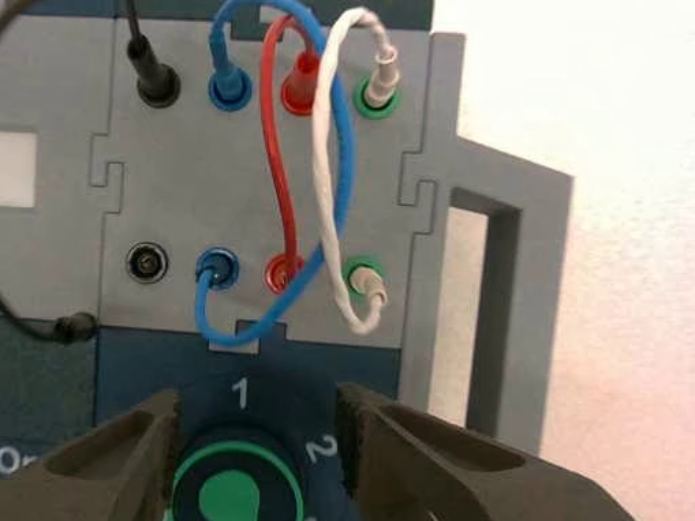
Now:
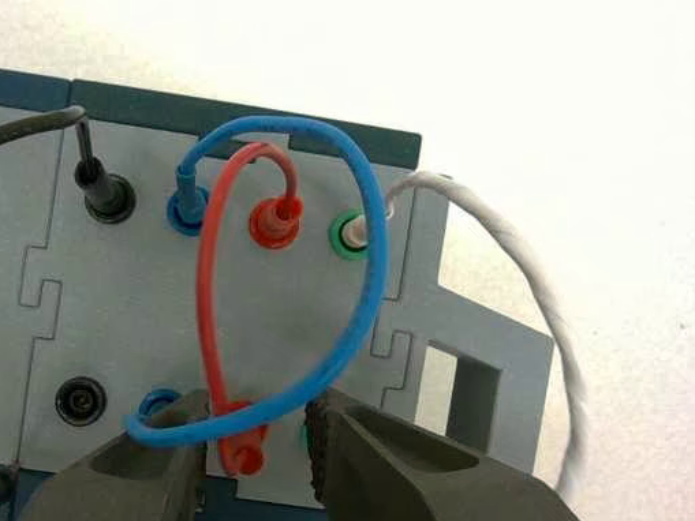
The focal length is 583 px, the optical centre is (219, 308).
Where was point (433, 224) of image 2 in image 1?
[449, 77]
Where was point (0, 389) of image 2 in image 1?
[80, 258]
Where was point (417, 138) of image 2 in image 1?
[429, 2]
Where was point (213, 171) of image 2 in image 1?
[250, 52]
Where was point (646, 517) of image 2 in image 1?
out of view
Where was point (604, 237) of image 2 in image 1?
[644, 105]
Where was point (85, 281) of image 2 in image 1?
[143, 160]
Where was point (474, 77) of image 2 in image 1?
out of view
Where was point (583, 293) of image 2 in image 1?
[624, 163]
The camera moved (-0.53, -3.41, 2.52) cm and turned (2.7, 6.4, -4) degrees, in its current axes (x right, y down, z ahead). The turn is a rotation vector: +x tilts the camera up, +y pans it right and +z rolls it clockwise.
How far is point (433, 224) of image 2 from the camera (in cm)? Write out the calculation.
Match in image 1: (449, 77)
Lens distortion: small
Without the rotation = (449, 77) rotated by (-2.7, -6.4, 4) degrees = (387, 130)
Shift in y = 130 - 224 = -94 px
Pixels from centre = 130 - 308 = -178 px
Depth = (focal length × move down - pixels from centre × move ahead) / shift = (583 × (-3.41) - (-178) × 2.52) / (-94) = (-1988.03 - (-448.56)) / (-94) = -1539.47 / (-94) = 16.4 cm
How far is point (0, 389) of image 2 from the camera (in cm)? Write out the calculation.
Match in image 1: (80, 258)
Lens distortion: small
Without the rotation = (80, 258) rotated by (-2.7, -6.4, 4) degrees = (13, 272)
Shift in y = 272 - 389 = -117 px
Pixels from centre = 272 - 308 = -36 px
Depth = (focal length × move down - pixels from centre × move ahead) / shift = (583 × (-3.41) - (-36) × 2.52) / (-117) = (-1988.03 - (-90.72)) / (-117) = -1897.31 / (-117) = 16.2 cm
